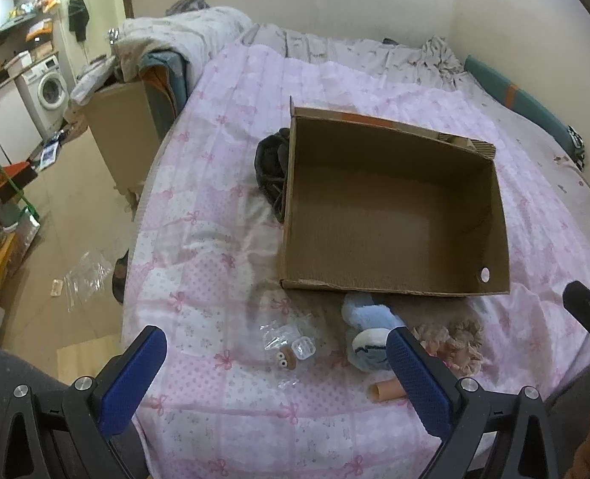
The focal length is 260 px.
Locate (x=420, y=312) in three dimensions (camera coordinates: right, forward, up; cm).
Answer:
(15.8, 29.3, -8.9)

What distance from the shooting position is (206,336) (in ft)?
0.873

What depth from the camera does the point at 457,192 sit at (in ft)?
1.201

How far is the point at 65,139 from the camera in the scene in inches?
57.93

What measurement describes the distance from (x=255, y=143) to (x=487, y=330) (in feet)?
1.644

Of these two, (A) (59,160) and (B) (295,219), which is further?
(A) (59,160)

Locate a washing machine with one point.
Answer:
(47, 85)

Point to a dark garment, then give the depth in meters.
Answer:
[273, 166], 0.394 meters

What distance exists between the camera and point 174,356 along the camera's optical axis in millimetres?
241

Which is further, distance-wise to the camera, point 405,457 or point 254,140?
point 254,140

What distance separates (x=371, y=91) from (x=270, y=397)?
0.816 meters

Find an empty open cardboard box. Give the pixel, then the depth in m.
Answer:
(487, 217), 0.293 m

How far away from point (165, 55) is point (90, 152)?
1.482 m

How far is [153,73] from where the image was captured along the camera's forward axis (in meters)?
0.392

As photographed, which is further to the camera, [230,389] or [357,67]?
[357,67]

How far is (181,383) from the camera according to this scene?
21.8 centimetres

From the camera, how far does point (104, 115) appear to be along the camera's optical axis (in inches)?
24.84

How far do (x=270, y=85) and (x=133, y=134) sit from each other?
47.9 centimetres

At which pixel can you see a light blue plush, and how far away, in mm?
(368, 332), 213 mm

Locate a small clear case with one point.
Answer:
[304, 349]

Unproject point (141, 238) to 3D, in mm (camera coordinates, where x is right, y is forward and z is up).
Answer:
(-239, 360, 3)

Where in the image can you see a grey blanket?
(185, 34)

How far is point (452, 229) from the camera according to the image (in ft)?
1.168
